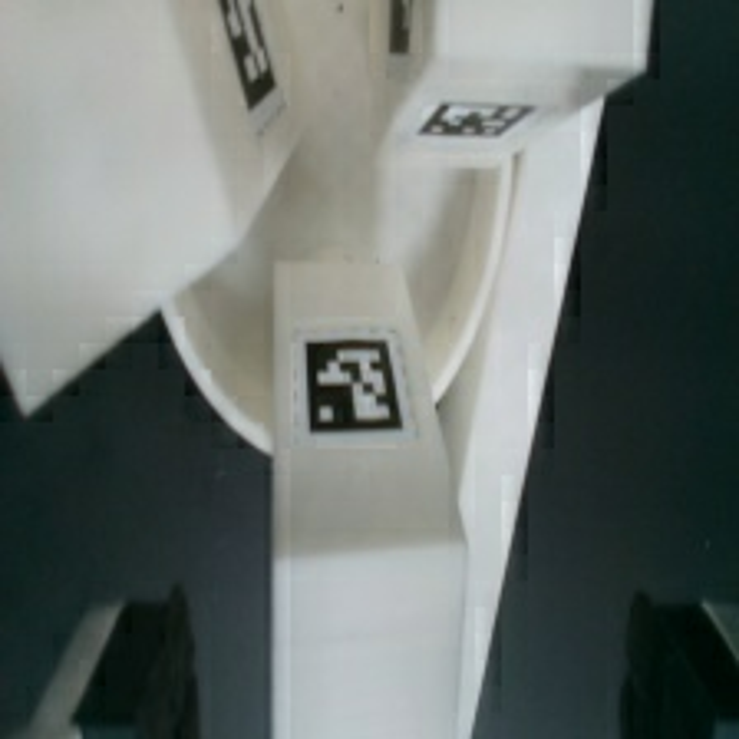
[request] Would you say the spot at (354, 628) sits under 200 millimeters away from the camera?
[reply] yes
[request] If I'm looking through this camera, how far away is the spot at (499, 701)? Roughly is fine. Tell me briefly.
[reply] 222 millimeters from the camera.
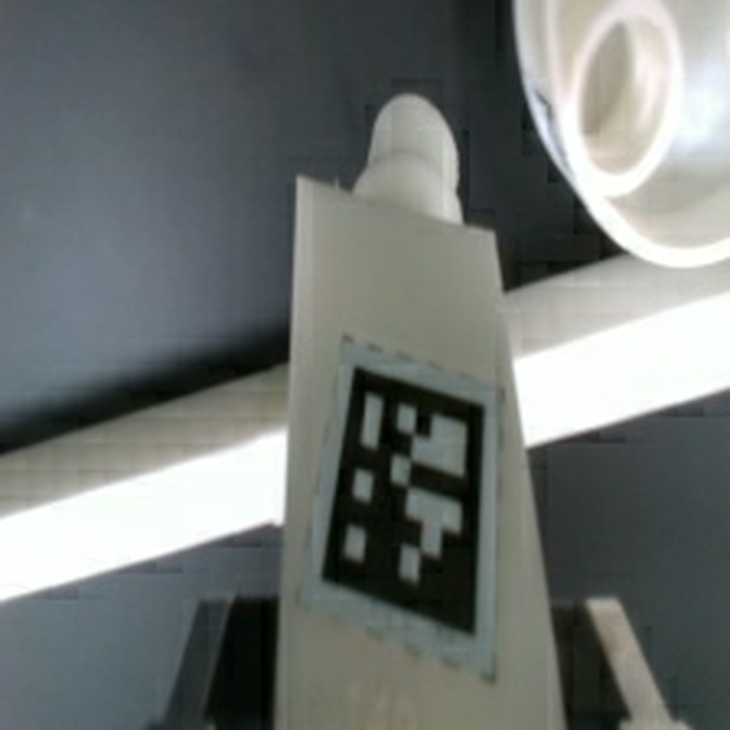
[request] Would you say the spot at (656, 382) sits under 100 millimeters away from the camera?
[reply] no
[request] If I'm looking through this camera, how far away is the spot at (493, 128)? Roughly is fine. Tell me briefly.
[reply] 181 millimeters from the camera.
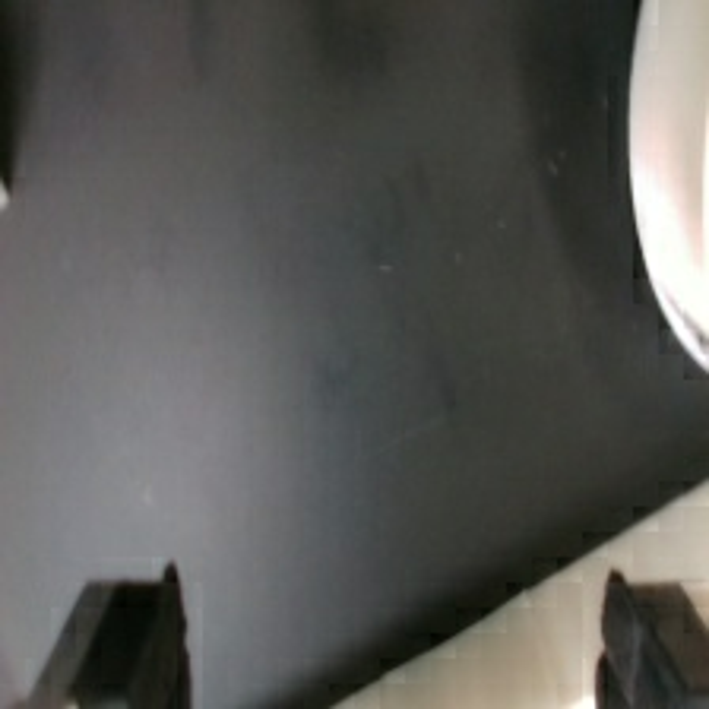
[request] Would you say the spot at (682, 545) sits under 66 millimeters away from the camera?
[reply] no
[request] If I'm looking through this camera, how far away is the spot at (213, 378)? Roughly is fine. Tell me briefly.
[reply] 150 millimeters from the camera.
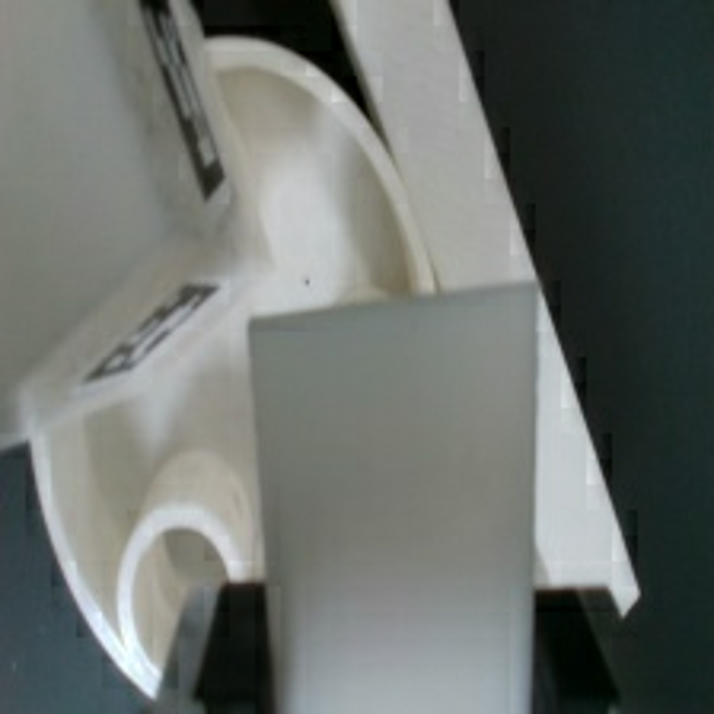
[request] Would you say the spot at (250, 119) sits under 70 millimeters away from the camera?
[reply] no
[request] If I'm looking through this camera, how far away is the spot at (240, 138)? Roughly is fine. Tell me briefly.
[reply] 133 millimeters from the camera.
